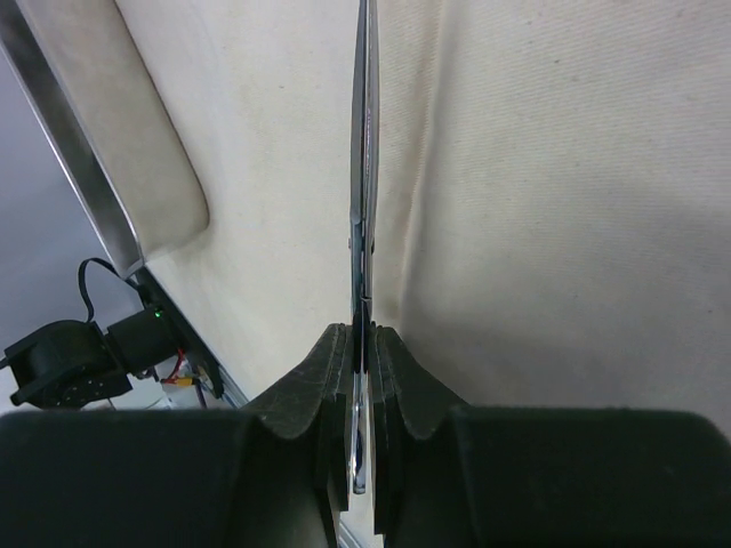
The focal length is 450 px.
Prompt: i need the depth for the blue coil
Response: I can't tell, because I don't see any blue coil.

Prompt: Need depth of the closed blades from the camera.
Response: Approx. 12.2cm.

